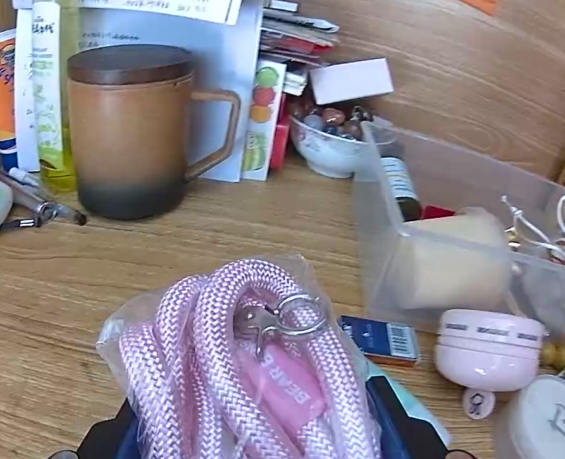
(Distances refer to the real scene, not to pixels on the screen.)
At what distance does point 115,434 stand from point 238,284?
0.188 ft

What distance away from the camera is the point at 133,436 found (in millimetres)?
81

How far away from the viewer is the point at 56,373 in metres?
0.158

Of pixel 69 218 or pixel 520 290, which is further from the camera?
pixel 69 218

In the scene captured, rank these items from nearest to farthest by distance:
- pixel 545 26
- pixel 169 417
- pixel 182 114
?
pixel 169 417
pixel 182 114
pixel 545 26

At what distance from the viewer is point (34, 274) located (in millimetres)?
208

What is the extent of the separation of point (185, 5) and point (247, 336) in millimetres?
205

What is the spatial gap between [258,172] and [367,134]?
0.105 m

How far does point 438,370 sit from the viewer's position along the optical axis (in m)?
0.204

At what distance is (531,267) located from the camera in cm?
18.6

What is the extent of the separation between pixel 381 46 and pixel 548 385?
34.8 cm

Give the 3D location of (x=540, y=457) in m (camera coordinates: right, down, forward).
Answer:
(0.128, 0.103, 0.133)

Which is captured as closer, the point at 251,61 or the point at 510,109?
the point at 251,61

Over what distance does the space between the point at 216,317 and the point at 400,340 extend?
14.1cm

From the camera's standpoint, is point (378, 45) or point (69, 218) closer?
point (69, 218)

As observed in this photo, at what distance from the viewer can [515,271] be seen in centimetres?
19.1

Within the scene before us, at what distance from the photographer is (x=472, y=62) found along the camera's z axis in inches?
14.59

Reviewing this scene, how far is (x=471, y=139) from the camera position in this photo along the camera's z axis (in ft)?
1.378

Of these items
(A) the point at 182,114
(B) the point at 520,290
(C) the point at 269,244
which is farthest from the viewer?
(C) the point at 269,244

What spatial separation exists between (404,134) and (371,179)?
0.273 feet

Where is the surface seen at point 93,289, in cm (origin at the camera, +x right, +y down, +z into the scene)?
(-11.1, 3.3, 20.8)

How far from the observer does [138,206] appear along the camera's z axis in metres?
0.258

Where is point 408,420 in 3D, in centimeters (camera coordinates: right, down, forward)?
(3.2, 4.7, 8.6)
